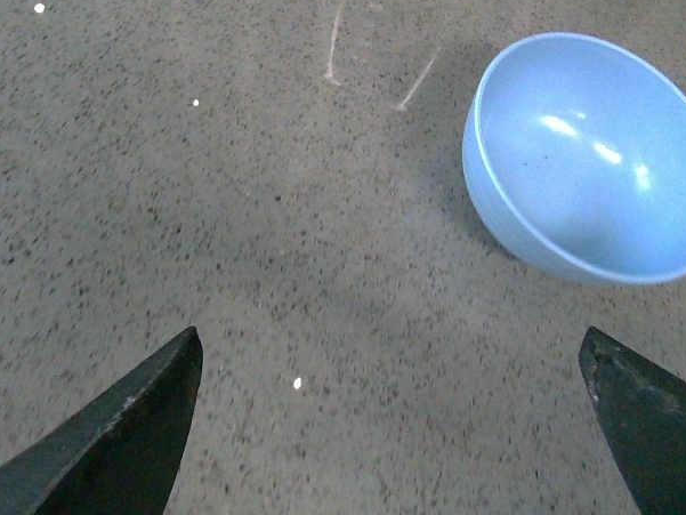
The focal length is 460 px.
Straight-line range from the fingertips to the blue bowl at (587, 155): 23.4 centimeters.
